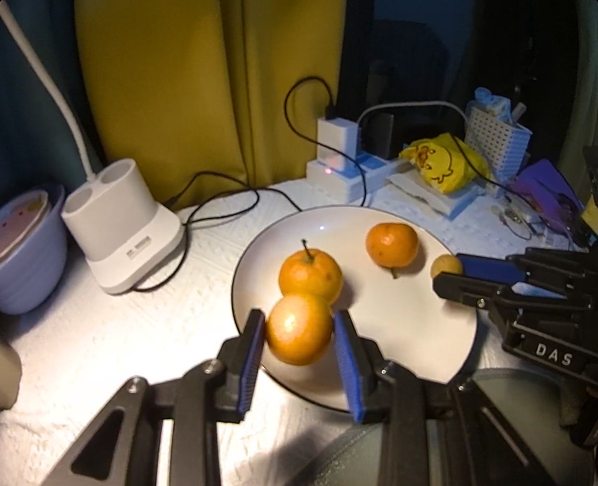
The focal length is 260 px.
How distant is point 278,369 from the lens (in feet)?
0.422

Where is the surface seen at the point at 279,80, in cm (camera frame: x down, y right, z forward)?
(-16.8, -2.0, 23.0)

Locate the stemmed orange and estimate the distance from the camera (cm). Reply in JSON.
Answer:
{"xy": [310, 273], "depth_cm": 15.7}

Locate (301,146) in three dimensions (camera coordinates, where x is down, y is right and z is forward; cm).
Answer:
(-11.5, 0.3, 29.7)

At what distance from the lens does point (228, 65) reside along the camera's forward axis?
20.1 cm

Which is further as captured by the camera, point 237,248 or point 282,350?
point 237,248

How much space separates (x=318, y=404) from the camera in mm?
109

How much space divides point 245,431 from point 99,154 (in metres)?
0.279

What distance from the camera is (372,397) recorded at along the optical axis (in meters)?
0.063

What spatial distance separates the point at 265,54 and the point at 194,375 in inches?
10.35

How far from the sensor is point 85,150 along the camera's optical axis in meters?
0.162

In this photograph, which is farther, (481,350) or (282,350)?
(481,350)

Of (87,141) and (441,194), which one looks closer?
(87,141)

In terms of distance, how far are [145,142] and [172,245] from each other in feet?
0.359

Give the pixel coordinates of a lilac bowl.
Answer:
(15,251)

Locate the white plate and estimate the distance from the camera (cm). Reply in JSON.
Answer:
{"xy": [406, 318], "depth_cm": 17.3}

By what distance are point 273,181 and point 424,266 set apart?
206 millimetres

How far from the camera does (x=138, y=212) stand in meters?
0.214

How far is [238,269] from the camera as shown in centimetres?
17.4

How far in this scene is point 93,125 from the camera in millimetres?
179
